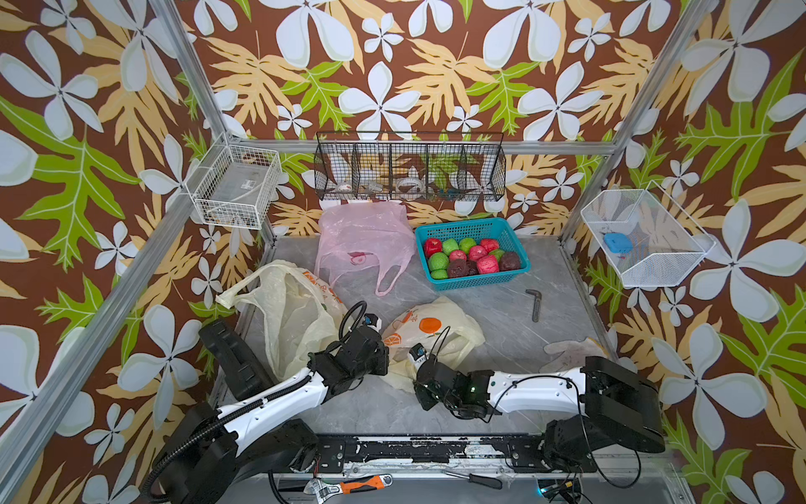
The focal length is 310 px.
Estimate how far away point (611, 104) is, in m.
0.874
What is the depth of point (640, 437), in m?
0.424
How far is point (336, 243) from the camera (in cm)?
108.9
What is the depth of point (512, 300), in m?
1.055
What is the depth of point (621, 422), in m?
0.426
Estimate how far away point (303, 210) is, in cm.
117.2
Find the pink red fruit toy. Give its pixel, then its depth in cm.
(457, 254), 108.9 cm
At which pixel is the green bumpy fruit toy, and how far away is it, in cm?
(450, 245), 111.9 cm
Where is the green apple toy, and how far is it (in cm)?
(466, 244), 113.3 cm
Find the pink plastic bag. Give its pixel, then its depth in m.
(386, 231), 1.096 m
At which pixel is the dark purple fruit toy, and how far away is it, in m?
(459, 267), 0.993 m
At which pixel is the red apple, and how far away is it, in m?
(431, 245), 1.112 m
